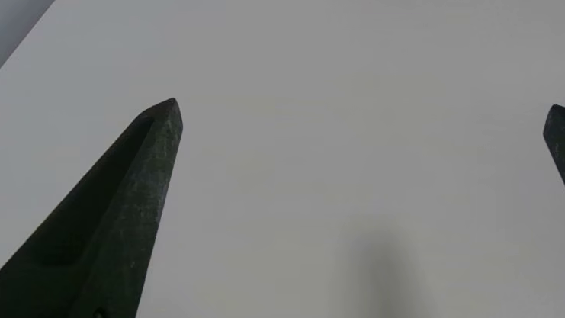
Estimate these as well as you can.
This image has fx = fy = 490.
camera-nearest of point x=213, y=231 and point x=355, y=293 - Point x=355, y=293.
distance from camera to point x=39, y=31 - 34.6 cm.
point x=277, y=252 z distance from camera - 20.2 cm.
